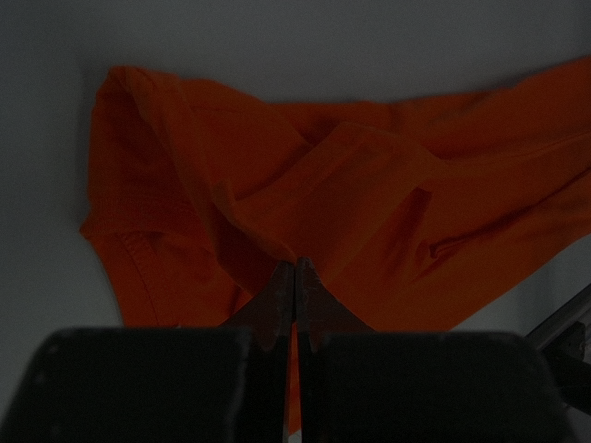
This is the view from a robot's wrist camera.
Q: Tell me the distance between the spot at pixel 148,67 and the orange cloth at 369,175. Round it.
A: 15 cm
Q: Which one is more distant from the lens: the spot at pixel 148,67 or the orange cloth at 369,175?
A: the orange cloth at 369,175
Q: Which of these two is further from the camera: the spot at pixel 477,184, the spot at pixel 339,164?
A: the spot at pixel 477,184
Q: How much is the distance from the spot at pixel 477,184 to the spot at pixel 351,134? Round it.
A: 18 cm
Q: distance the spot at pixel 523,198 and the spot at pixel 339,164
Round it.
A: 29 cm
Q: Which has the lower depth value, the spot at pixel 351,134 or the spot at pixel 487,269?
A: the spot at pixel 351,134
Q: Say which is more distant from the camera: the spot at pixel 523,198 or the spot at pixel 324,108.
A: the spot at pixel 523,198
